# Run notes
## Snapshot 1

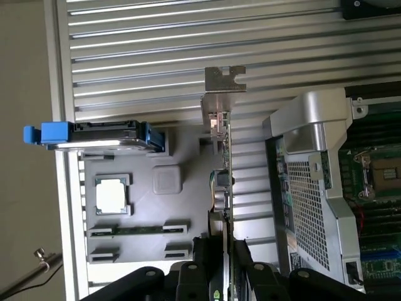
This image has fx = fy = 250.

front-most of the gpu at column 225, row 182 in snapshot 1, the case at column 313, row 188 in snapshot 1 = The gpu
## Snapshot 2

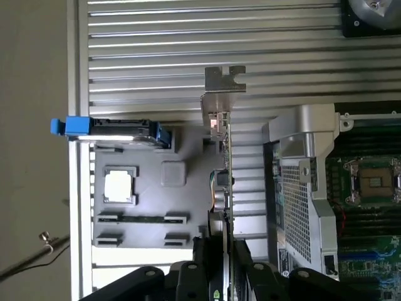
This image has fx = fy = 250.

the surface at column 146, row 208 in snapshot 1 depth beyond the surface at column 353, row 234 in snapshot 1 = 165 mm
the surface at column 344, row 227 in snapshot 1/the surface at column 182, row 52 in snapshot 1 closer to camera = The surface at column 344, row 227 in snapshot 1
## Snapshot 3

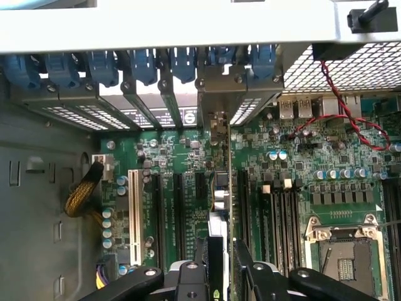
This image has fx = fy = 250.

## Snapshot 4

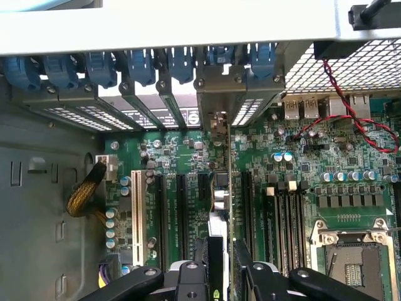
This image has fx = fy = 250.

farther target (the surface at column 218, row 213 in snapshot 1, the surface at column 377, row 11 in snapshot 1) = The surface at column 377, row 11 in snapshot 1
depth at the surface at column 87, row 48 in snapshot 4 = 91 mm
